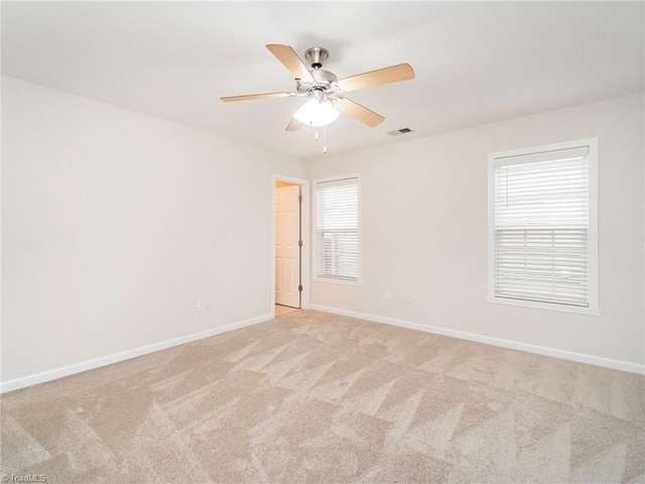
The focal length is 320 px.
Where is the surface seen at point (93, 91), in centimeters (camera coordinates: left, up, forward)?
(199, 131, 281)

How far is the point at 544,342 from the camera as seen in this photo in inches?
132

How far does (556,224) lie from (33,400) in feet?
15.8

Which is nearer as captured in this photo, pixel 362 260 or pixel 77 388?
pixel 77 388

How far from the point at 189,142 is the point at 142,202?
0.89 metres

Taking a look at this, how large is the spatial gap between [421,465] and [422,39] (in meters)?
2.55

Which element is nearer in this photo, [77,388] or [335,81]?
[335,81]

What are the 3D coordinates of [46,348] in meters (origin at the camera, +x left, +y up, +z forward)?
(2.35, -0.91, 2.76)

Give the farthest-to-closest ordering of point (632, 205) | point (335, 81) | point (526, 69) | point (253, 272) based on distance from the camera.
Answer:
point (253, 272), point (632, 205), point (526, 69), point (335, 81)

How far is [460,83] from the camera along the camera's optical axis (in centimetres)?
267

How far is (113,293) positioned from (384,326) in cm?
320

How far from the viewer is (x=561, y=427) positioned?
6.84ft

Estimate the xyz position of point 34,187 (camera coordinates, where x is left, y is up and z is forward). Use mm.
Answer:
(2394, 457, 2688)

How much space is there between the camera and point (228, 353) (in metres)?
3.39

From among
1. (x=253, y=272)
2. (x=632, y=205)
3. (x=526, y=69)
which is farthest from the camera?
(x=253, y=272)

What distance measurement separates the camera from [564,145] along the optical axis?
10.5 ft

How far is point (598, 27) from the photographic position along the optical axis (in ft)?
6.45

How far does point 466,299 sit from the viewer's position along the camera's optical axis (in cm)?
385

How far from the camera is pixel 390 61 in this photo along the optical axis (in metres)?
2.36

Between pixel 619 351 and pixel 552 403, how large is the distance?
1211 millimetres

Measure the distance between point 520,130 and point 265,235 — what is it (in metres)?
3.34

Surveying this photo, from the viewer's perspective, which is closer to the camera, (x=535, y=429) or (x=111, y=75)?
(x=535, y=429)

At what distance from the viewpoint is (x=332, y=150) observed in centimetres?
481
